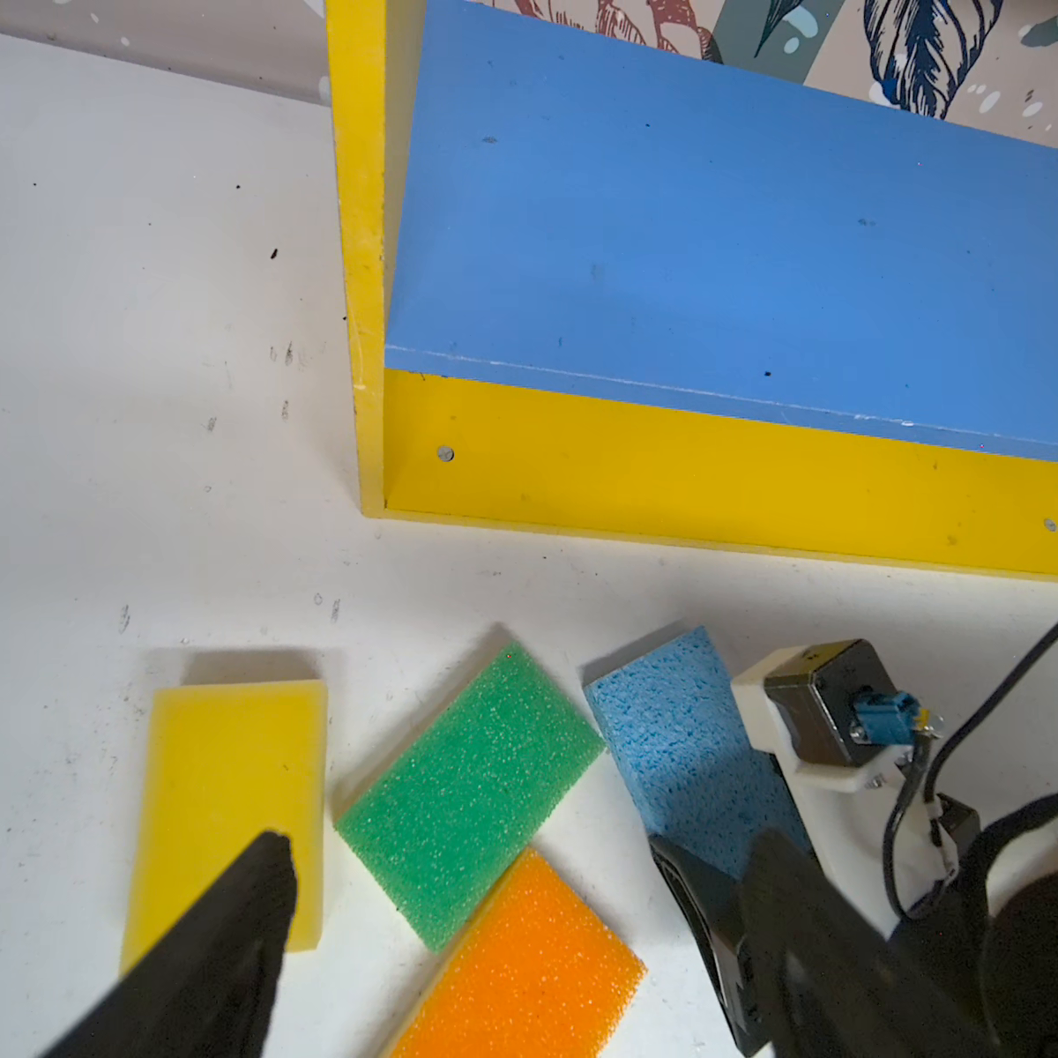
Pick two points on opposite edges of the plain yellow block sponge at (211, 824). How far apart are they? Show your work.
Actual size ≈ 7.1 cm
Opposite edges: (140, 823), (324, 828)
Apparent size = sqrt((324 - 140)^2 + (828 - 823)^2) = 184 px
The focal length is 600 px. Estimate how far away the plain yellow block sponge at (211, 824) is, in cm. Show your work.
Distance = focal length * actual size / apparent size = 600 * 7.1 / 184 = 23.2 cm
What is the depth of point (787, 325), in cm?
25.1
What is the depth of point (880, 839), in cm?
21.5
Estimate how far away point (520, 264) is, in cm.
23.4
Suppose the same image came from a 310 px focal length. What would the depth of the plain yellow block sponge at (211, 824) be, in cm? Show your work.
Distance = focal length * actual size / apparent size = 310 * 7.1 / 184 = 12.0 cm
